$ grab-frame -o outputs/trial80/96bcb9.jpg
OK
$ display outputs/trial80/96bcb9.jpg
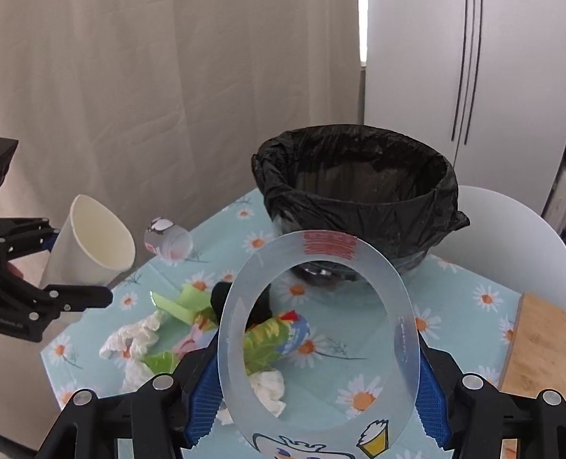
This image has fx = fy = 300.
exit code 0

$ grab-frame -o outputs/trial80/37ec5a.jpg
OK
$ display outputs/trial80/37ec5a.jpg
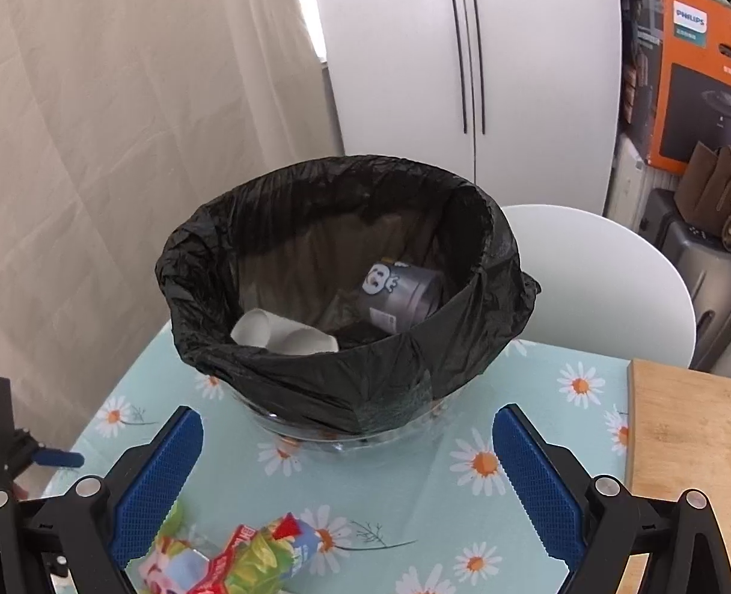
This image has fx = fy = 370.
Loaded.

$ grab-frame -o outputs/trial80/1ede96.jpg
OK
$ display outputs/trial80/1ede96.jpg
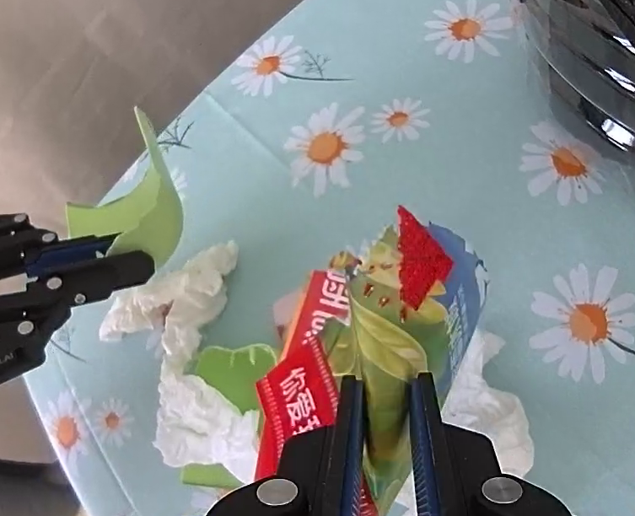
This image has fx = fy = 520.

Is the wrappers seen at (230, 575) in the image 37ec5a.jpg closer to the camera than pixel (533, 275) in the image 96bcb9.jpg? yes
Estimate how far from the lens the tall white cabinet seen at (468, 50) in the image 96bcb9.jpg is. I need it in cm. 87.9 cm
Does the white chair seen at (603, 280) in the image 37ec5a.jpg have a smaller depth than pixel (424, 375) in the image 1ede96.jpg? no
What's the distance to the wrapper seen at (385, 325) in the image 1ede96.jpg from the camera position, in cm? 12.3 cm
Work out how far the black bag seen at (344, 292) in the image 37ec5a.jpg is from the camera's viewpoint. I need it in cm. 41.4 cm
